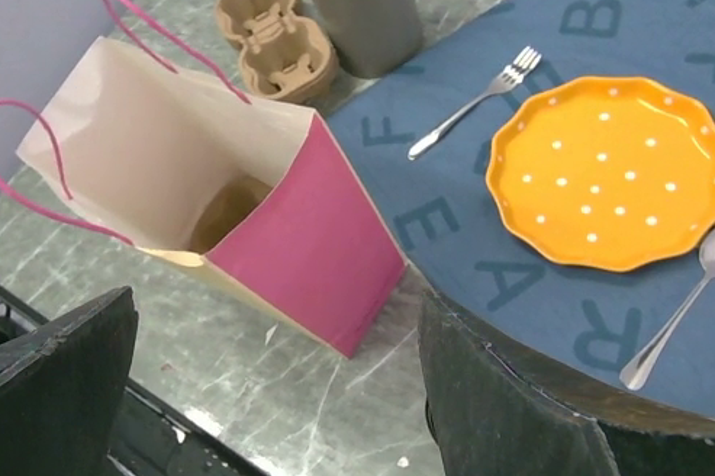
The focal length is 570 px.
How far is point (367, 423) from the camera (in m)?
0.52
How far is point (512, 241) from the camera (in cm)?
53.0
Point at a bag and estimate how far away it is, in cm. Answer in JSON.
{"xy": [232, 186], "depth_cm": 62.1}
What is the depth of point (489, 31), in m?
0.62
